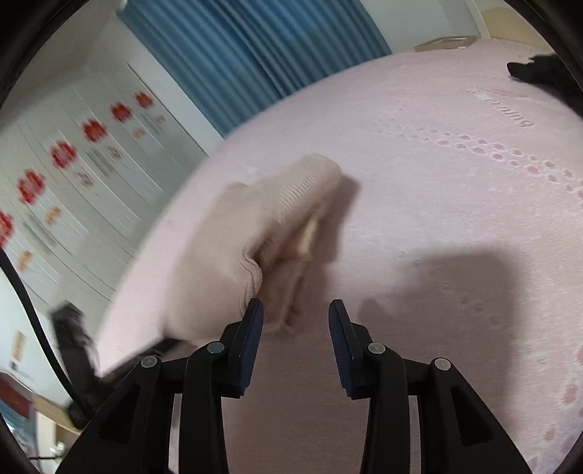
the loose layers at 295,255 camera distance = 8 inches.
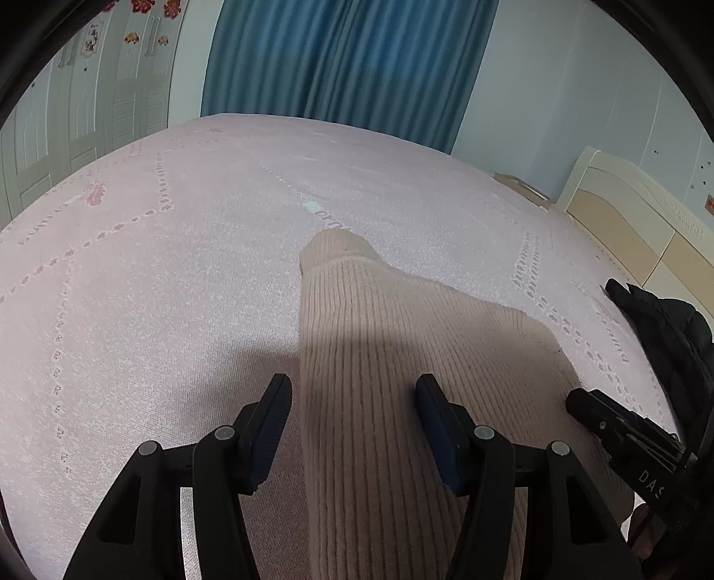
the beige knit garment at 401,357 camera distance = 5 inches.
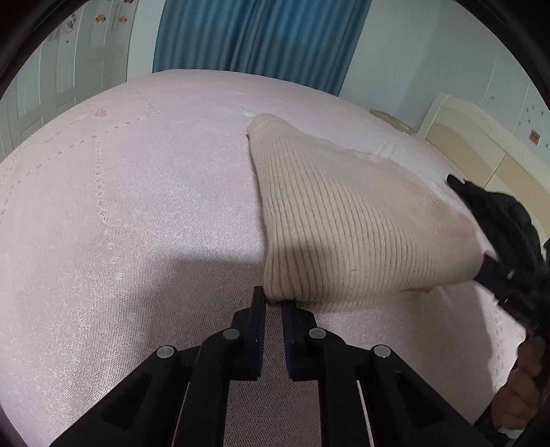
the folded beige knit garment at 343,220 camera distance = 5 inches.
